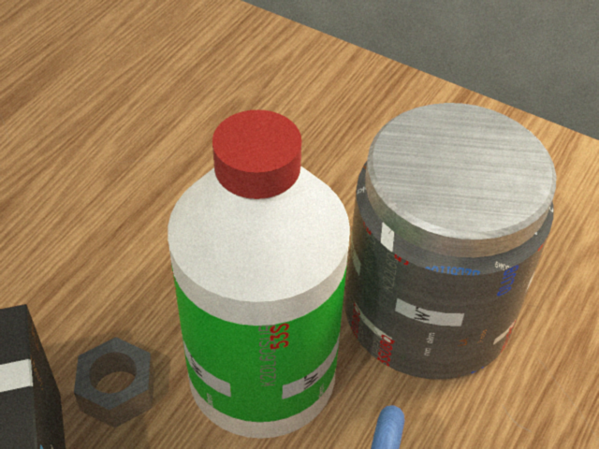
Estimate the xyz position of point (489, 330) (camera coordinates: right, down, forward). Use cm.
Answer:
(8.2, 4.6, 37.8)

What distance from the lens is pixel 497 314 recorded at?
0.370 m

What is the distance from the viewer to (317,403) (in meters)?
0.386

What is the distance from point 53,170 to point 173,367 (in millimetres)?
147

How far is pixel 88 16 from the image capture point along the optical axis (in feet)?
1.901

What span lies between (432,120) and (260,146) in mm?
103

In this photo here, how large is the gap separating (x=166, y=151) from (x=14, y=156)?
0.085m

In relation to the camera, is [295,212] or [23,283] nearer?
[295,212]

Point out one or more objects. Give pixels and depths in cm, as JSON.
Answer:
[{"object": "bottle", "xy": [259, 280], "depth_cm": 30.6}]

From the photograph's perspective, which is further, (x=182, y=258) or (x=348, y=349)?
(x=348, y=349)

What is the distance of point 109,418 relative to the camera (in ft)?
1.257

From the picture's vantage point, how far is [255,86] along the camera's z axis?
538 millimetres

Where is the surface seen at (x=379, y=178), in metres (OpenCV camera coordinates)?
(0.031, -0.018, 0.346)

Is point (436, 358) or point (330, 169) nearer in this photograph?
point (436, 358)

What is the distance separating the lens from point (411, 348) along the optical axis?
1.268 ft

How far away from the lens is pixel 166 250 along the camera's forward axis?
0.454 metres

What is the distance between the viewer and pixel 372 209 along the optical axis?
0.357 m

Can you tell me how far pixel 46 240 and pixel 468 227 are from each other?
0.763ft
